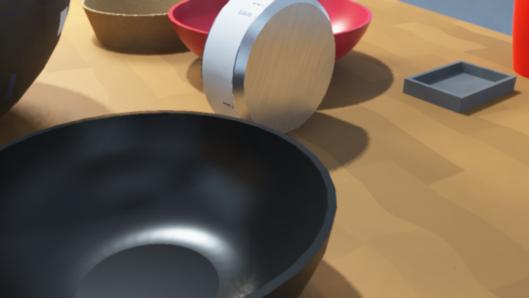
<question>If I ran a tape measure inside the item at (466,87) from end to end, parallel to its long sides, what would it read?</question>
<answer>0.062 metres</answer>
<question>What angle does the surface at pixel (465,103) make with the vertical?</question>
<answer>0°</answer>
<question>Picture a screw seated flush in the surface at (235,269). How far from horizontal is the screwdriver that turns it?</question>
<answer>84°</answer>
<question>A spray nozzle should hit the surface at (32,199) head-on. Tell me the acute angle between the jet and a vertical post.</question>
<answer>57°</answer>
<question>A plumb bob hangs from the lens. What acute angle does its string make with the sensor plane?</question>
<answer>27°</answer>
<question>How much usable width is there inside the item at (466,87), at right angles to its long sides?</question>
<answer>0.041 metres</answer>
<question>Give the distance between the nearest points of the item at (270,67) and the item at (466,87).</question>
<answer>0.075 metres</answer>
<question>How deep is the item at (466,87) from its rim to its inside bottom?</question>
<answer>0.008 metres</answer>
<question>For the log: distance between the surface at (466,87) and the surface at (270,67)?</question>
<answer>0.178 metres</answer>
